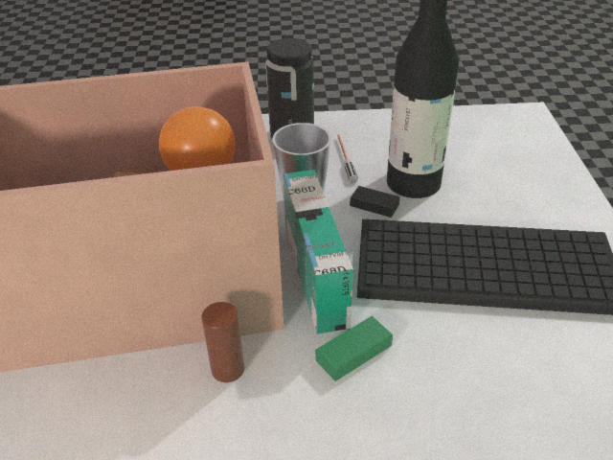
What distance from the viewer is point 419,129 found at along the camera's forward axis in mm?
822

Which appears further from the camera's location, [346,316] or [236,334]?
[346,316]

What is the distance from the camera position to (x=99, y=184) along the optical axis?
21.95 inches

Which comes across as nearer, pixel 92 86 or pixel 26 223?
pixel 26 223

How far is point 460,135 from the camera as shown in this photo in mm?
1009

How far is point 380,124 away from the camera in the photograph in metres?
1.038

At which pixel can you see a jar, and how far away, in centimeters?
(289, 83), 91.6 centimeters

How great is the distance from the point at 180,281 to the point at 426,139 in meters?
0.371

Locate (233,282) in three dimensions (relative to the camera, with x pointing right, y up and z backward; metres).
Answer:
(-0.074, -0.052, -0.660)

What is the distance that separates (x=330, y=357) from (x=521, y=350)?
20.4cm

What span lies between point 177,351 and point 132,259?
0.438 feet

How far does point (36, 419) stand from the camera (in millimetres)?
638

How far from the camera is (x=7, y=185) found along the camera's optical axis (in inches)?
29.98

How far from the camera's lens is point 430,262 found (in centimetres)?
77.6

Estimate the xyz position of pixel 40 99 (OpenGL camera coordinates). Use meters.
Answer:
(-0.284, 0.140, -0.702)

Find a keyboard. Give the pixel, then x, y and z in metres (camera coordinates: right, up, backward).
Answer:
(486,266), at (0.209, -0.043, -0.764)

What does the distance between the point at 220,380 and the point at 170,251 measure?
0.480ft

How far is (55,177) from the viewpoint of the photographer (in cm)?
76.7

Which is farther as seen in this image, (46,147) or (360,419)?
(46,147)
